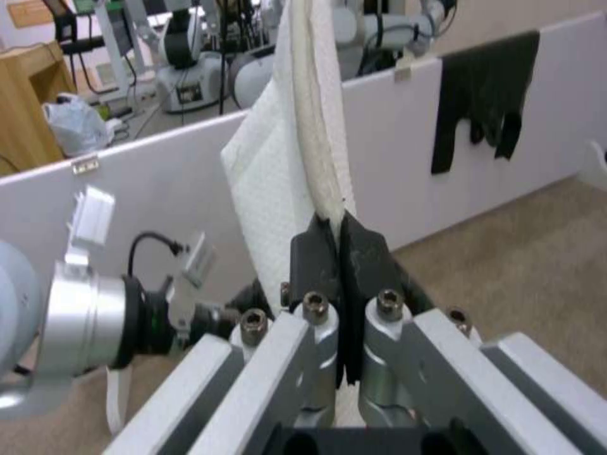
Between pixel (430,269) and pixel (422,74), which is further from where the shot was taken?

pixel (430,269)

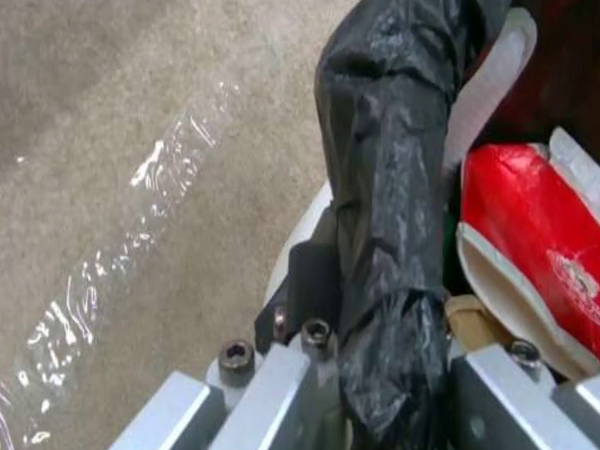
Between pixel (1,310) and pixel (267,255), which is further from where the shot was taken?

pixel (267,255)

